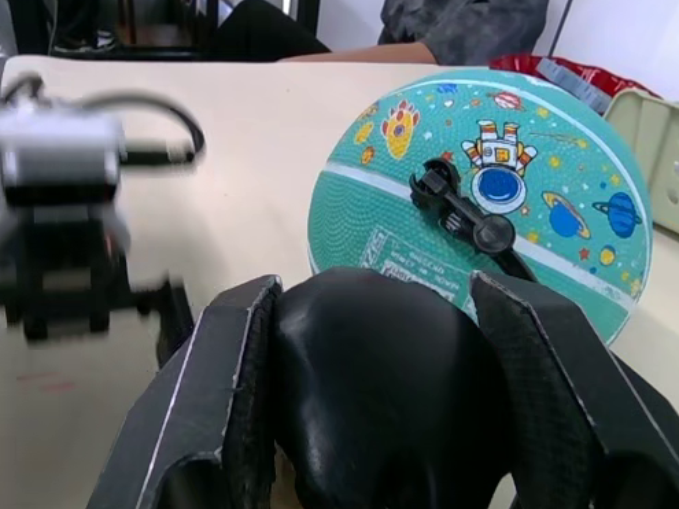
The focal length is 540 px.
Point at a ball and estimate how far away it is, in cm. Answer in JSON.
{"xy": [541, 162], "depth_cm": 21.4}
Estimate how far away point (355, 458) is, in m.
0.068
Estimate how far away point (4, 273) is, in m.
0.204
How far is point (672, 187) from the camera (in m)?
0.454
